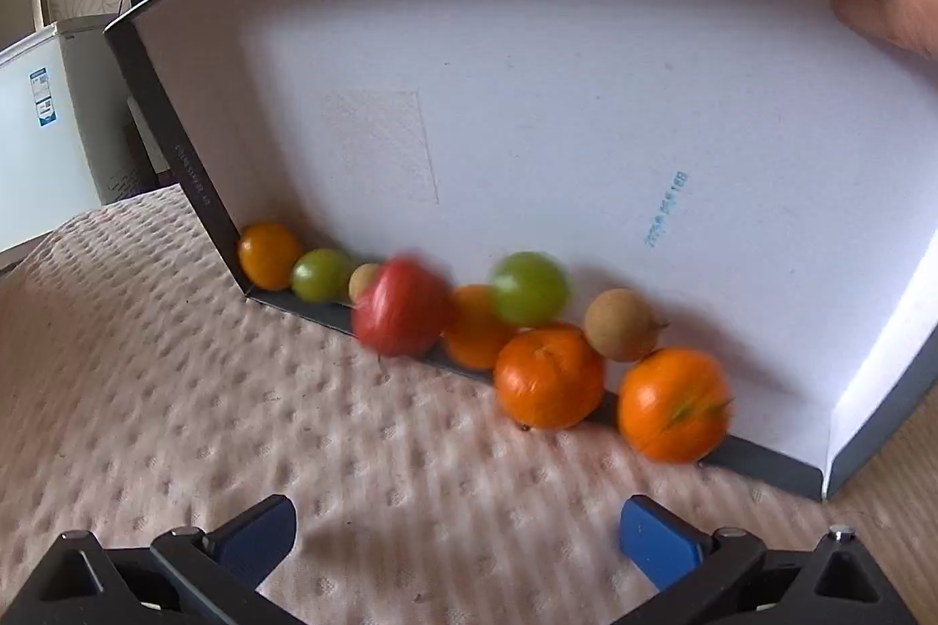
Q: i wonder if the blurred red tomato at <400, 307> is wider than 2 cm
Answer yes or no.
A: Yes
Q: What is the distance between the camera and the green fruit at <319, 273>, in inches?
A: 8.8 in
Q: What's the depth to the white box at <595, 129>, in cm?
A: 13.2 cm
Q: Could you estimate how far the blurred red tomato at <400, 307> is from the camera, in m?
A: 0.187 m
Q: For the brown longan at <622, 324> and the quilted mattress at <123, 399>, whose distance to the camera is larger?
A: The quilted mattress
